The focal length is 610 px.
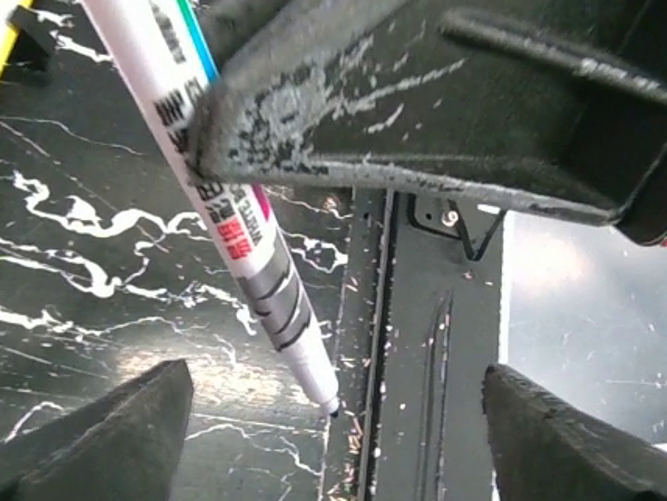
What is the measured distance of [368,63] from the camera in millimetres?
81

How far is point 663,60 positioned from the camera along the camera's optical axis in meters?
0.102

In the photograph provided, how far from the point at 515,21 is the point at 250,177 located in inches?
1.79

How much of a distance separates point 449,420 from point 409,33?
0.462 meters

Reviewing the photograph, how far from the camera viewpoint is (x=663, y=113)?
0.103m

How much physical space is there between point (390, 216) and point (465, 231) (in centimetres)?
7.1

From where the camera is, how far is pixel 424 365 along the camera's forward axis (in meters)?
0.503

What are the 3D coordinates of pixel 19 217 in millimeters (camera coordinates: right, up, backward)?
(-199, 20, -387)

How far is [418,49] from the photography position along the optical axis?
0.084 meters

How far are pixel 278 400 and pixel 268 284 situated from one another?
1.170 ft

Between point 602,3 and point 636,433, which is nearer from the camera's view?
point 602,3

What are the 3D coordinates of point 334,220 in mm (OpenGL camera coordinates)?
(1, 23, -497)

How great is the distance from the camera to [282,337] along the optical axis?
111mm

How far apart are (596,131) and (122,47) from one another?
82 millimetres

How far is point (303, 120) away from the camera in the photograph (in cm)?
8.0

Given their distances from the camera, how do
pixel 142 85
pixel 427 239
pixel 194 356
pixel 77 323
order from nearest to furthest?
pixel 142 85, pixel 77 323, pixel 194 356, pixel 427 239

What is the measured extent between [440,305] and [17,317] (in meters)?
0.325

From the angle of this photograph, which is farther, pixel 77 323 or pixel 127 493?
pixel 77 323

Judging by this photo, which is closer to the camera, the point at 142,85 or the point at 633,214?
the point at 142,85

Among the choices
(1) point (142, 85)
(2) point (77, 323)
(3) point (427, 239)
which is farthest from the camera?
(3) point (427, 239)

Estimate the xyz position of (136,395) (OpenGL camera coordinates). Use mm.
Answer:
(-38, -28, -116)

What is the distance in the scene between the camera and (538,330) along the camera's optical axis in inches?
22.52

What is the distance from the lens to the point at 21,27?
383 millimetres
